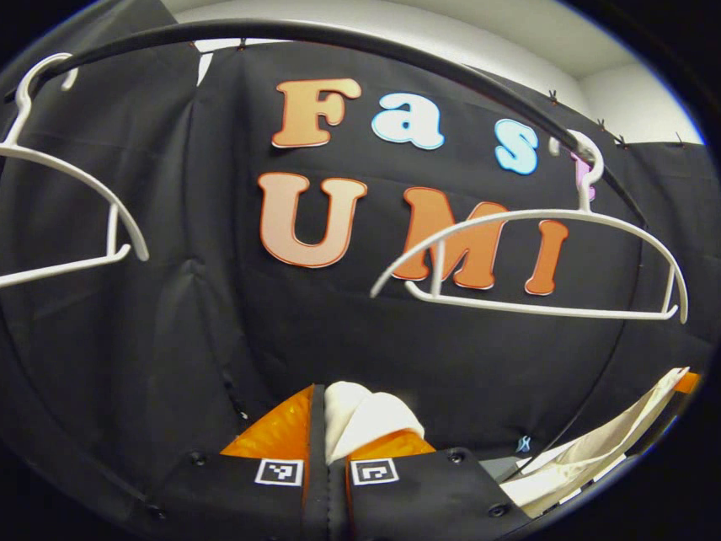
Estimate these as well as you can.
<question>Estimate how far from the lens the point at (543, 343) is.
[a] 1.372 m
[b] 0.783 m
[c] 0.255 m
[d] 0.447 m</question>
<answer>b</answer>
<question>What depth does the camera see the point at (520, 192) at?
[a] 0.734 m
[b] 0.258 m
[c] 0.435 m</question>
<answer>a</answer>
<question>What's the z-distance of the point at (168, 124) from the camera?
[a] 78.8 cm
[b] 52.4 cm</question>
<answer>b</answer>
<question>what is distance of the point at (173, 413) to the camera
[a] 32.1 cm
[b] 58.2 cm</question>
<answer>b</answer>
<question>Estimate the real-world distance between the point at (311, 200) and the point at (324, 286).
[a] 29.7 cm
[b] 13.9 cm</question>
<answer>a</answer>
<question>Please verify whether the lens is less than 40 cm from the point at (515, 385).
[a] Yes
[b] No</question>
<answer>b</answer>
